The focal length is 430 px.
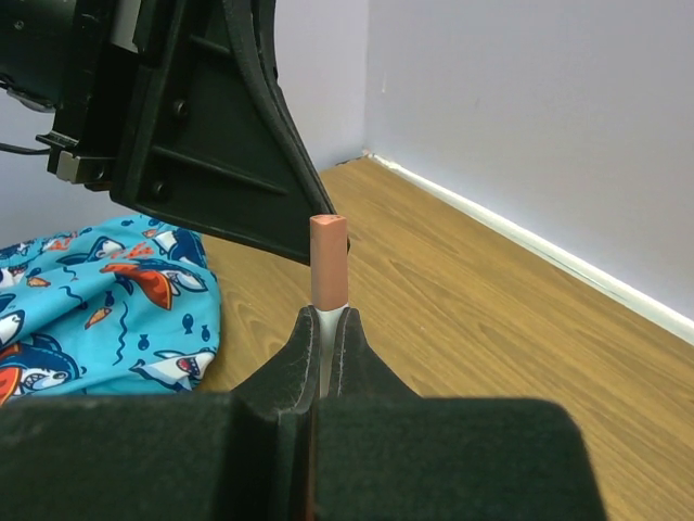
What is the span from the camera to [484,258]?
48.9cm

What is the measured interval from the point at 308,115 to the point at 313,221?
1.834 feet

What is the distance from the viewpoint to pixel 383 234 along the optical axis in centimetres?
52.2

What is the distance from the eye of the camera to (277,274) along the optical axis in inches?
18.27

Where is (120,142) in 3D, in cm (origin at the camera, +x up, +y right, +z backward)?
(4.1, -7.9, -14.6)

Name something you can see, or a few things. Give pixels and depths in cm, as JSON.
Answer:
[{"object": "pink cap", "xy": [328, 262], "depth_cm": 13.6}]

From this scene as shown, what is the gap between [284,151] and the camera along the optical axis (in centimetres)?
15.4

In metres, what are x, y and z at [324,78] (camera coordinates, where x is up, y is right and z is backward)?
(0.275, -0.038, -0.635)

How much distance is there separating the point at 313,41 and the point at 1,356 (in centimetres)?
51.7

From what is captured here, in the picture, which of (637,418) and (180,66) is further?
(637,418)

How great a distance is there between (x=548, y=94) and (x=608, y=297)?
225 mm

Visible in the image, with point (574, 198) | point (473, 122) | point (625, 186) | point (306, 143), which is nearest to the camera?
point (625, 186)

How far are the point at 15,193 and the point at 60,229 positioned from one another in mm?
61

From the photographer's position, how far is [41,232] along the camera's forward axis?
1.644ft

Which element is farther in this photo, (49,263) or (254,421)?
(49,263)

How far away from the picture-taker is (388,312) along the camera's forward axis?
42.1cm

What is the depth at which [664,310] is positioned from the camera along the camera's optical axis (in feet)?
1.415

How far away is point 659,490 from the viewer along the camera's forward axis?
0.951ft
